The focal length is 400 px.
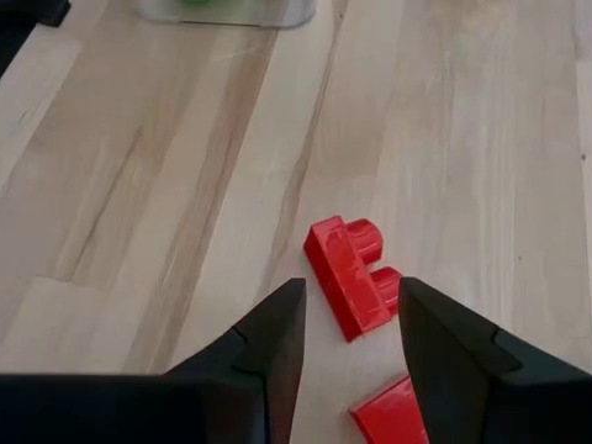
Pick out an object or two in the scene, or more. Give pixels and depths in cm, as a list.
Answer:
- red block [352,278]: 20.6 cm

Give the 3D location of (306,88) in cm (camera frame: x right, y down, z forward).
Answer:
(0.8, -9.8, 29.3)

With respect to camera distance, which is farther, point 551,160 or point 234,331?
point 551,160

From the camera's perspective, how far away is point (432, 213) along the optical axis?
0.253 metres

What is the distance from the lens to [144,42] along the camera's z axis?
12.21 inches

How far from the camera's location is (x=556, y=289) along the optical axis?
23.4 cm

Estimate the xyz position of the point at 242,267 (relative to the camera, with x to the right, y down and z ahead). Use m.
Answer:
(-0.032, 0.027, 0.241)

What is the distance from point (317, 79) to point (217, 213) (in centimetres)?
12.7

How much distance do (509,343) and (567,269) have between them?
0.218 metres

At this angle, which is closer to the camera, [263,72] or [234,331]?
[234,331]

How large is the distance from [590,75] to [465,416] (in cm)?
34.0

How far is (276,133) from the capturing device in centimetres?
27.8

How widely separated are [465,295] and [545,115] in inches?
6.17

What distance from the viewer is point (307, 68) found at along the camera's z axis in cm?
30.0

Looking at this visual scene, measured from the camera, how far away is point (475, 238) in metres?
0.247

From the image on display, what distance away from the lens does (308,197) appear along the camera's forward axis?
258 mm

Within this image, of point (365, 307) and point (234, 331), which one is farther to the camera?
point (365, 307)

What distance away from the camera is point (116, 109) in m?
0.286
